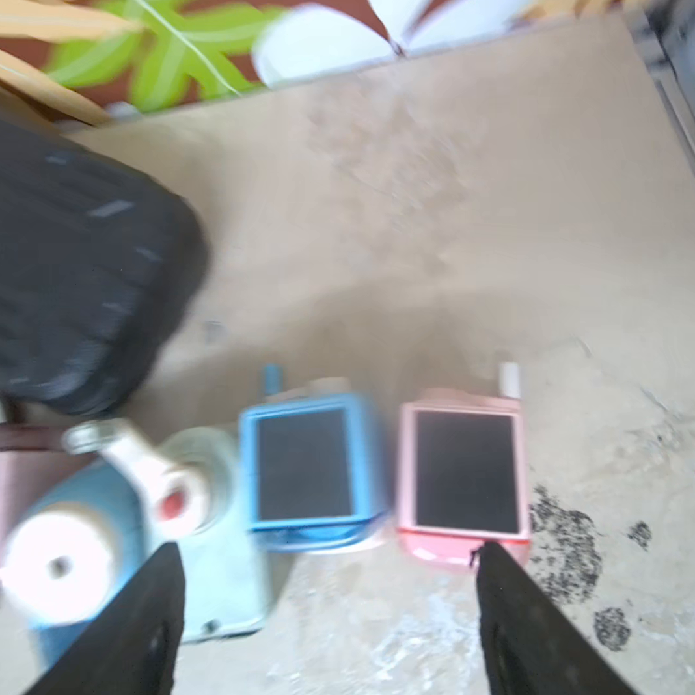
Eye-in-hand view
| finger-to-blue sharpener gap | 88 millimetres |
